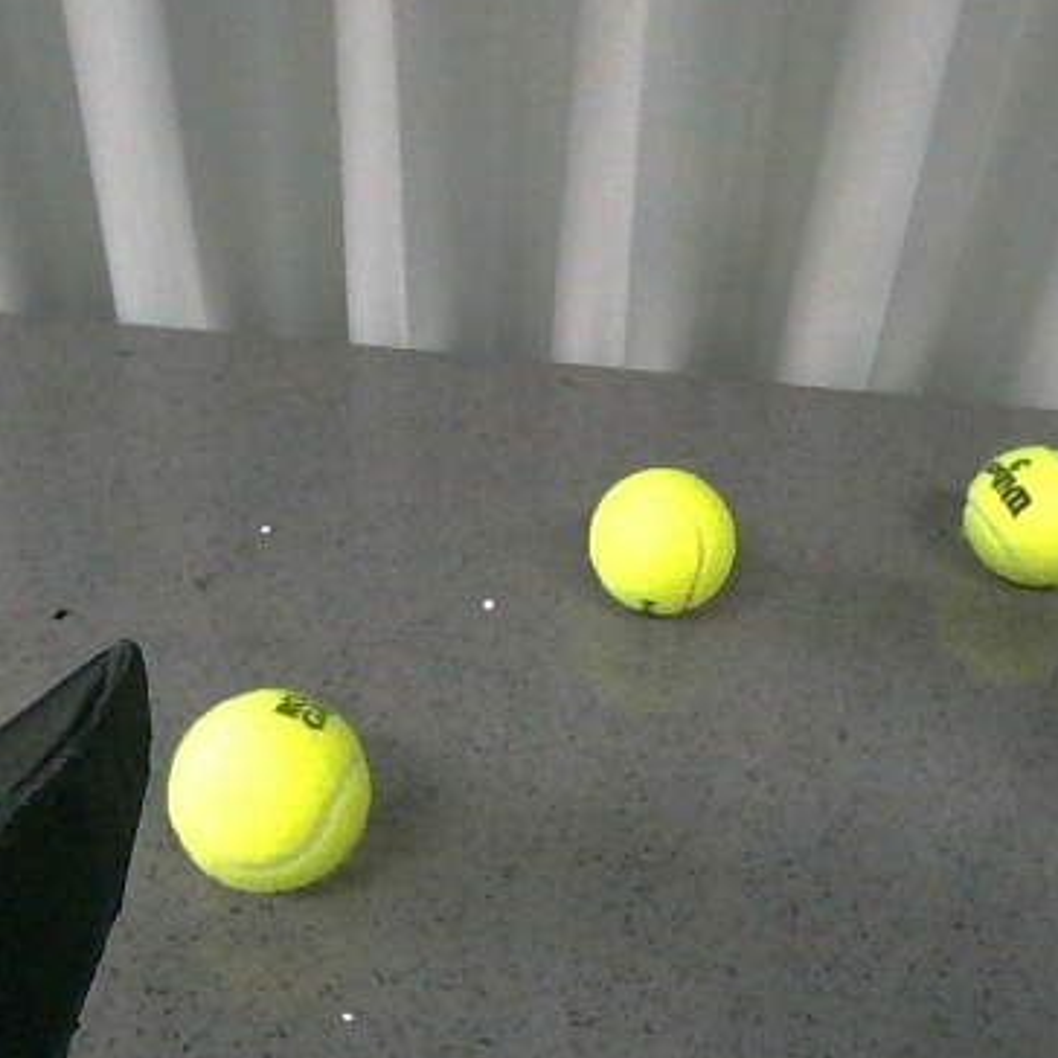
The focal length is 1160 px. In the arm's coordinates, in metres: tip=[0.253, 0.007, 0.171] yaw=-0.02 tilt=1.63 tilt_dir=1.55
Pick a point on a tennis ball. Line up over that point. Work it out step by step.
Tennis ball: pixel (271, 783)
Where the gripper would land: below the image
Error right in the image ≈ -0.078 m
Error up in the image ≈ 0.203 m
Image right, in the arm's axes = (cos(yaw), sin(yaw)) = (cos(-0.02), sin(-0.02)) = (1.000, -0.020)
Image up, in the arm's axes = (-sin(yaw), cos(yaw)) = (0.020, 1.000)
Move = error right × image right + error up × image up = -0.078 × (1.000, -0.020) + 0.203 × (0.020, 1.000) = (-0.074, 0.205) m
Target = tip + move = (0.253, 0.007) + (-0.074, 0.205) = (0.179, 0.212) m
Distance to move = √((-0.074)² + 0.205²) = 0.218 m
Lined up before moving (within 0.02 m)? 0.218 ≥ 0.02, so no
